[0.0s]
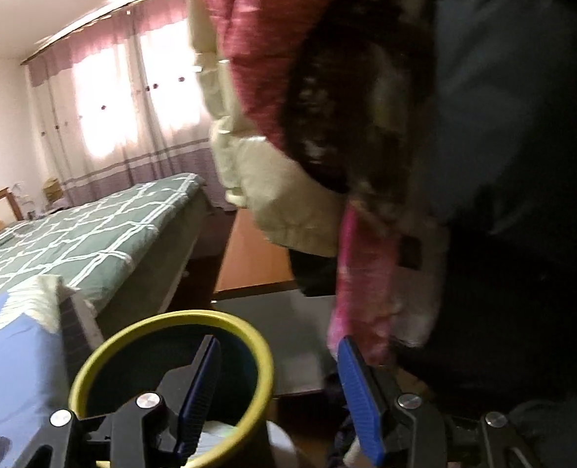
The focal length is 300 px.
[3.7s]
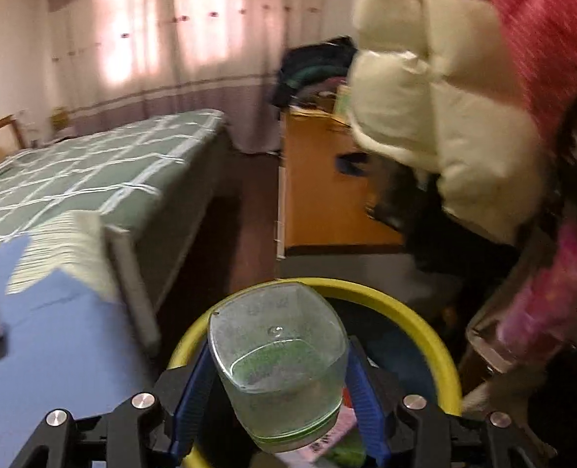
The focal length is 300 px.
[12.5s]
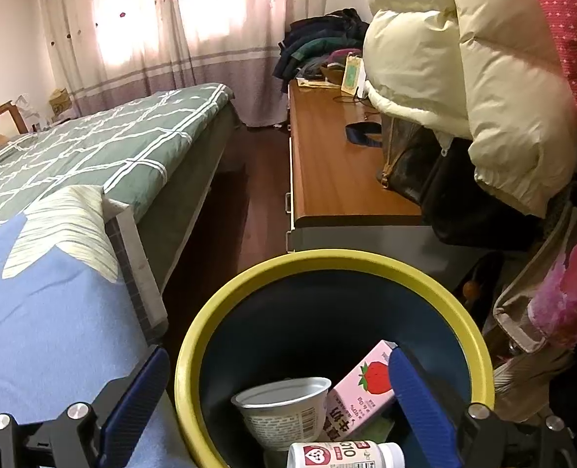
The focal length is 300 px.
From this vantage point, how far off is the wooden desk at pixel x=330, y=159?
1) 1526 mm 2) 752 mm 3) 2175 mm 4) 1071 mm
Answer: 2
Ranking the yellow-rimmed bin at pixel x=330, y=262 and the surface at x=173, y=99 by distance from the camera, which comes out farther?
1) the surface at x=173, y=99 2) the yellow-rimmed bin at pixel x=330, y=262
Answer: 1
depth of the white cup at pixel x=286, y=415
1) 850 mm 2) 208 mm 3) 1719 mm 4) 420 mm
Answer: 2
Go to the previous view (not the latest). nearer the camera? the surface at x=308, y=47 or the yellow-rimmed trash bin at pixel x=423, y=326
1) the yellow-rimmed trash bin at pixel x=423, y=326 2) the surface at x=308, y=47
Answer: 1
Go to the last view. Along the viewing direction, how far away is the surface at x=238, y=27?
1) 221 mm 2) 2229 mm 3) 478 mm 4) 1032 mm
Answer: 2
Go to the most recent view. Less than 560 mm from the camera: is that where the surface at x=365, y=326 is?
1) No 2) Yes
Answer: 2
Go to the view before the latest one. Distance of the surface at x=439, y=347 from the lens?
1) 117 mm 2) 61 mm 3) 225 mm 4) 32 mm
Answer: 3
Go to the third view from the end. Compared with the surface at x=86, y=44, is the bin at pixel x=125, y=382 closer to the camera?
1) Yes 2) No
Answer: 1
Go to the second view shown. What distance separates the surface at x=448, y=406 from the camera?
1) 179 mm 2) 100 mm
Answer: 1
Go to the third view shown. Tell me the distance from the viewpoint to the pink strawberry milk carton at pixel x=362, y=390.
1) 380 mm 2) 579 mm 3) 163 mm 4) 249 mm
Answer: 4
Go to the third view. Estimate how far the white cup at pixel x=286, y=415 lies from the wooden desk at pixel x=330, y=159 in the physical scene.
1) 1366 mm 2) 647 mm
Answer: 2
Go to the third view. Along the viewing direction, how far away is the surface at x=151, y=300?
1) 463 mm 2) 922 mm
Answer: 1
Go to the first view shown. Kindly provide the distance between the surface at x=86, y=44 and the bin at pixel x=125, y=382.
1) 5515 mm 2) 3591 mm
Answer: 2
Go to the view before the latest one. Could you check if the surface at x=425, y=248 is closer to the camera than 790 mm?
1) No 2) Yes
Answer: 2
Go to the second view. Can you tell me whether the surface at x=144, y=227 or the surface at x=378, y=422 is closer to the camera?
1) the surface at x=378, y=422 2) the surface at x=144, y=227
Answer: 1
